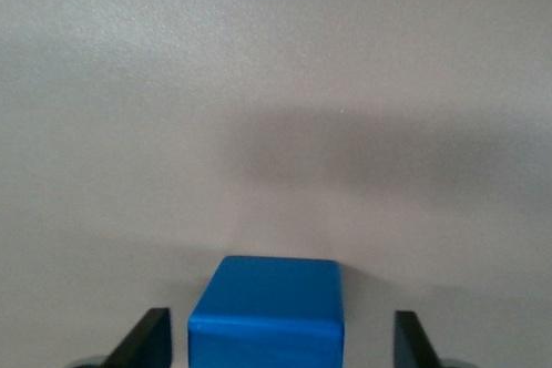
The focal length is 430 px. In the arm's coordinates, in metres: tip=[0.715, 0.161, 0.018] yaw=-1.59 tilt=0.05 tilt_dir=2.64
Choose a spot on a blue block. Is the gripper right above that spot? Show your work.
Blue block: at (266, 323)
Spot straight below the gripper: (287, 325)
Error right in the image ~ -0.004 m
Error up in the image ~ 0.018 m
Image right, in the arm's axes = (cos(yaw), sin(yaw)) = (cos(-1.59), sin(-1.59)) = (-0.019, -1.000)
Image up, in the arm's axes = (-sin(yaw), cos(yaw)) = (1.000, -0.019)
Move = error right * image right + error up * image up = -0.004 * (-0.019, -1.000) + 0.018 * (1.000, -0.019) = (0.018, 0.004) m
Goal = tip + move = (0.715, 0.161) + (0.018, 0.004) = (0.733, 0.165) m
Distance to move = sqrt(0.018**2 + 0.004**2) = 0.018 m
Lined up (within 0.02 m)? 0.018 < 0.02, so yes
